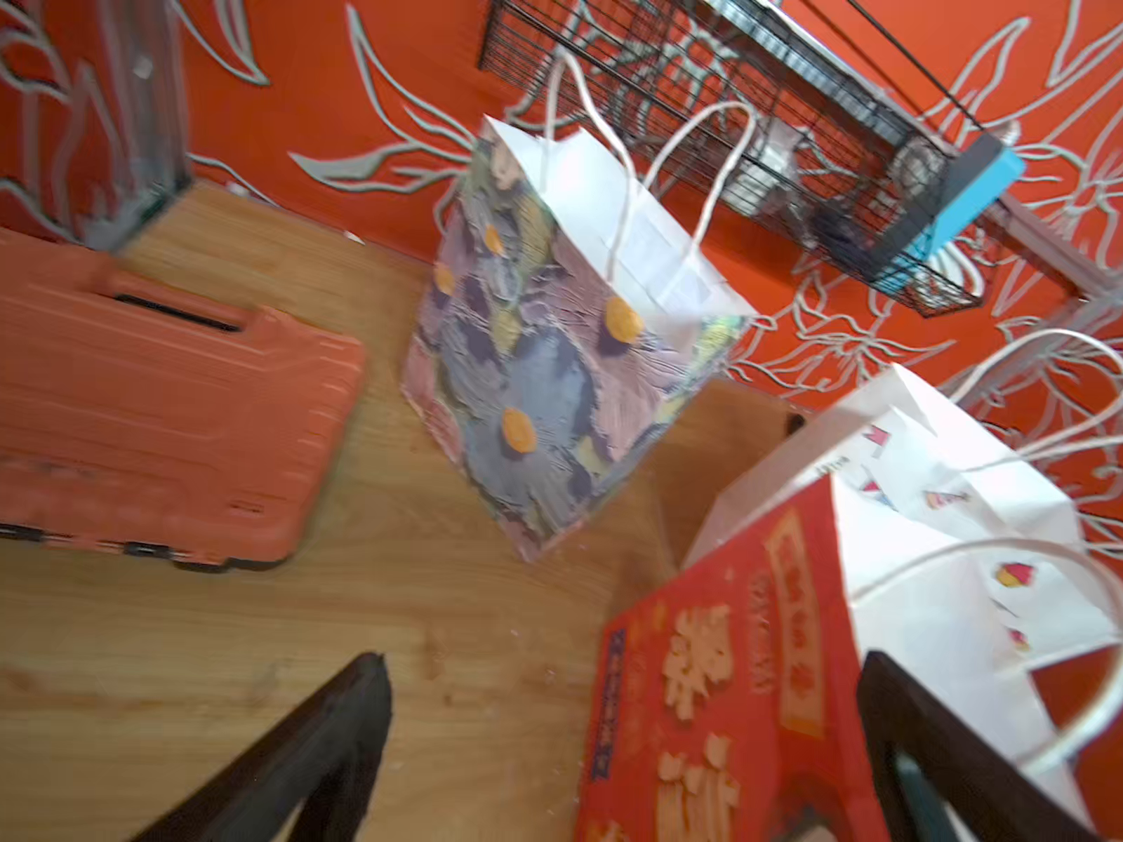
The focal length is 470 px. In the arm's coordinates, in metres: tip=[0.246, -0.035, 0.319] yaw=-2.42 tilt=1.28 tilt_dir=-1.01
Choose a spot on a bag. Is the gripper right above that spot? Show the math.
Bag: at (581, 317)
Where the gripper would land: (387, 824)
Gap right in the image ≈ 0.010 m
Gap up in the image ≈ 0.207 m
Image right, in the arm's axes = (cos(yaw), sin(yaw)) = (cos(-2.42), sin(-2.42)) = (-0.751, -0.661)
Image up, in the arm's axes = (-sin(yaw), cos(yaw)) = (0.661, -0.751)
Move = gap right · image right + gap up · image up = 0.010 · (-0.751, -0.661) + 0.207 · (0.661, -0.751) = (0.129, -0.162) m
Target = tip + move = (0.246, -0.035) + (0.129, -0.162) = (0.375, -0.197) m
Distance to move = √(0.129² + (-0.162)²) = 0.207 m
Lined up (within 0.02 m)? 0.207 ≥ 0.02, so no
